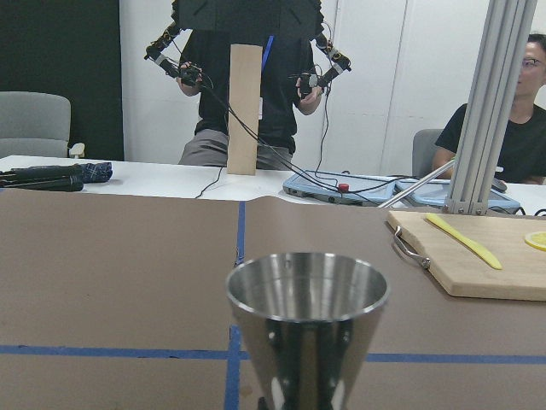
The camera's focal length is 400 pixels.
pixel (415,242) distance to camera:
54 centimetres
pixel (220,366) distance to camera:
30 centimetres
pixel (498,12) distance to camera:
60 centimetres
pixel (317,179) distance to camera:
116 centimetres
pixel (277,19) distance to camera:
115 centimetres
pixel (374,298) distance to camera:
23 centimetres
